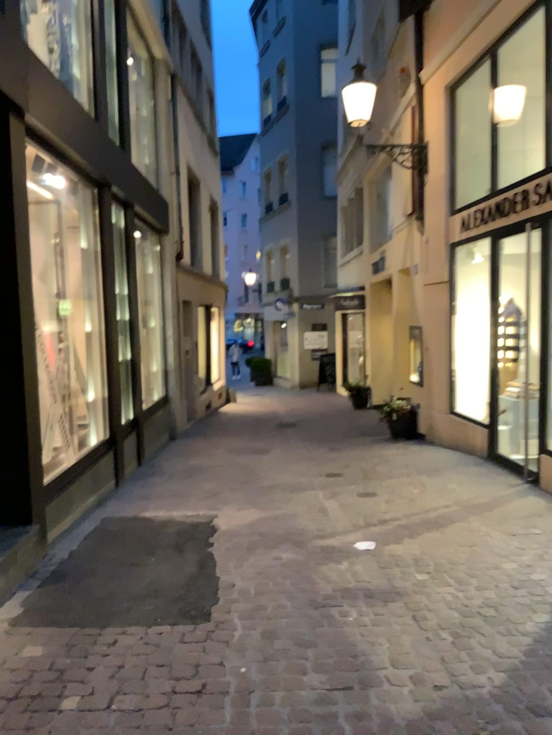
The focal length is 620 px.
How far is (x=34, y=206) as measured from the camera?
4062 mm

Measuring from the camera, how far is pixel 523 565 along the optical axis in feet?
12.5

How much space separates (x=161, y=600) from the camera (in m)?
3.38

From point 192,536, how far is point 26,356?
1710mm

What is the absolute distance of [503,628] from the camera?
2971 millimetres

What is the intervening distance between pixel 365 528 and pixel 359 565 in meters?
0.77

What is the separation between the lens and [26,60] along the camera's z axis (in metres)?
3.65

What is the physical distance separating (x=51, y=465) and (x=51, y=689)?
221 centimetres

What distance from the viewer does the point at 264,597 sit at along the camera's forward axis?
3369 mm

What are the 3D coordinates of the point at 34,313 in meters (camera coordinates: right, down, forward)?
(-1.54, -0.30, 3.96)

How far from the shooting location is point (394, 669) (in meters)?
2.63

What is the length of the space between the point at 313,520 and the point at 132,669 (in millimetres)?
2367

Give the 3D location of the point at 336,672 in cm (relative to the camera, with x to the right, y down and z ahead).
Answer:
(26, 132, 261)

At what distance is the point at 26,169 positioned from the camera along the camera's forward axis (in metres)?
3.85

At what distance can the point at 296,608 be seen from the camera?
3.22m

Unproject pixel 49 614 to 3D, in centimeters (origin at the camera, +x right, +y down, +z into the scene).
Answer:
(-117, 132, 319)
